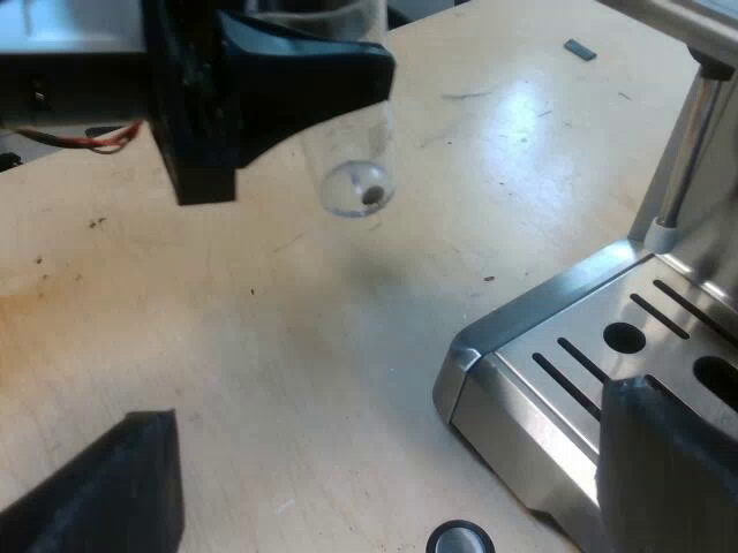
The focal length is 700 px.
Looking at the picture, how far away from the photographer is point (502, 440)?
32.1 cm

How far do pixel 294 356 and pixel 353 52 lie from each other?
0.623 feet

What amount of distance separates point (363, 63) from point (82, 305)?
0.261m

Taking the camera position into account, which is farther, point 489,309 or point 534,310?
point 489,309

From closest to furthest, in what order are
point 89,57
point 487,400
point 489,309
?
point 89,57, point 487,400, point 489,309

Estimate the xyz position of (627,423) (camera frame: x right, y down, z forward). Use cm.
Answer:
(3.5, 1.9, 10.0)

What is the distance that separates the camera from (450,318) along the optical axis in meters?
0.416

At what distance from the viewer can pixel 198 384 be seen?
0.393 metres

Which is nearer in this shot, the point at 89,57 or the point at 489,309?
the point at 89,57

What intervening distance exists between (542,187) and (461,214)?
64 millimetres

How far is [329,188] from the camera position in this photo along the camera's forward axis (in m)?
0.345

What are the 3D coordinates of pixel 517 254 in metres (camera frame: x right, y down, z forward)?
(0.088, -0.023, 0.450)

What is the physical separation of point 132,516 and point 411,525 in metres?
0.258

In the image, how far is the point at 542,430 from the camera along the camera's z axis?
30.2 cm

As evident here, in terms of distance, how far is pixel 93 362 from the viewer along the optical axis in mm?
406

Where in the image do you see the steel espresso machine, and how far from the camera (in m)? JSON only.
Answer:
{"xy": [577, 380], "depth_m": 0.315}

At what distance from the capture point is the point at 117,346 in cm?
41.4

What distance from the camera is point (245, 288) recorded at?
0.441 meters
